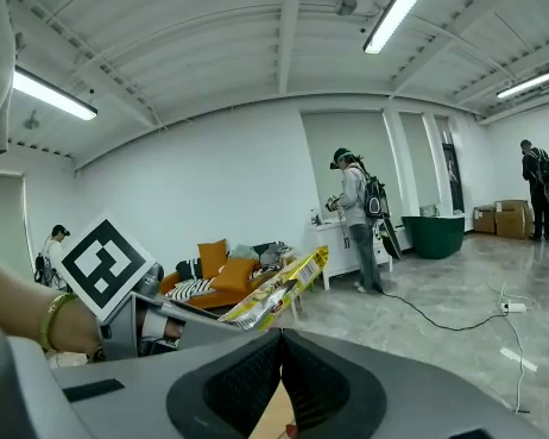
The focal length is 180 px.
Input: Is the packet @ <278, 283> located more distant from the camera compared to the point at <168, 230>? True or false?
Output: False
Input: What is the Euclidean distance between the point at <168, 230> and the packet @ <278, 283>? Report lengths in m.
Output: 2.694 m
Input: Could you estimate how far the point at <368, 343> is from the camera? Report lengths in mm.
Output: 967 mm
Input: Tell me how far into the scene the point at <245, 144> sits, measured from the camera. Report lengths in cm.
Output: 247.3 cm
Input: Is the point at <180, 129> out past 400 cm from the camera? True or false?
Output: False
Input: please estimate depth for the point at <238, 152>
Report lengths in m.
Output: 2.468 m
